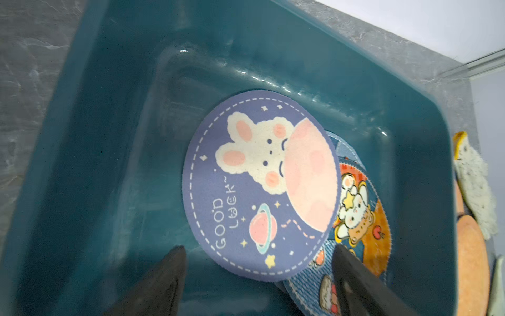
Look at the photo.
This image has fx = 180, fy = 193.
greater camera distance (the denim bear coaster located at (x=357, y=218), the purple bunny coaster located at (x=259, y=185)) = denim bear coaster
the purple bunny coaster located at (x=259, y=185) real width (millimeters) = 171
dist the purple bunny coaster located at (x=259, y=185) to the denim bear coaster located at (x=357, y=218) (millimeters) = 144
